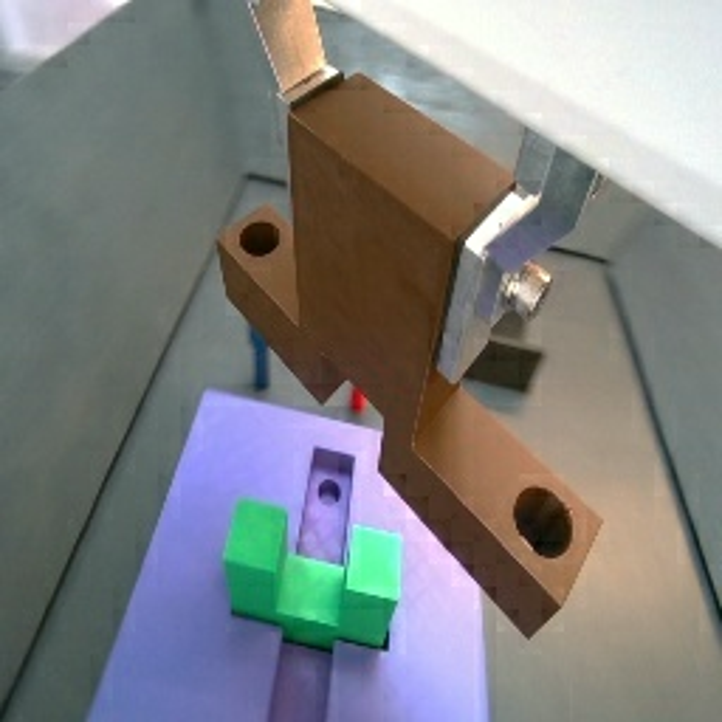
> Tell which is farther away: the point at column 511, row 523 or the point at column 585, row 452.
point at column 585, row 452
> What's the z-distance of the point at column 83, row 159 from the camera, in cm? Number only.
42.1
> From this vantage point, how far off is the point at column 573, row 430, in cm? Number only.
46.7
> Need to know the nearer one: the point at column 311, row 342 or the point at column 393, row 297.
point at column 393, row 297
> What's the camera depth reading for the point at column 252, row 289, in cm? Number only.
21.6
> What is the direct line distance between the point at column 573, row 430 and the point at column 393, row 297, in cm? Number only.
40.4
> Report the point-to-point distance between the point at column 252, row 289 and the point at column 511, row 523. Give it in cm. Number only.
14.0
